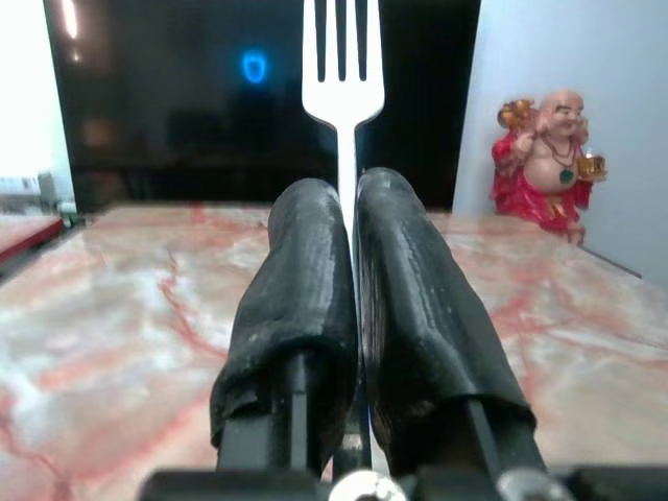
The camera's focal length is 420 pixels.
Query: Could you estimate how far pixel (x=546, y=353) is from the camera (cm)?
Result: 42.8 cm.
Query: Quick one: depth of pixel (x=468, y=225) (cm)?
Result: 89.6 cm.
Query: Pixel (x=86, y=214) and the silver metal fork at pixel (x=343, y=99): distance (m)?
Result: 1.270 m.
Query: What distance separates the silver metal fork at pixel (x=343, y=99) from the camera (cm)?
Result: 11.3 cm.
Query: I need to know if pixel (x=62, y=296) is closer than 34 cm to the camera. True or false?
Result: False.
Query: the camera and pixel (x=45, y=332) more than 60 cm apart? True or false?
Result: False.
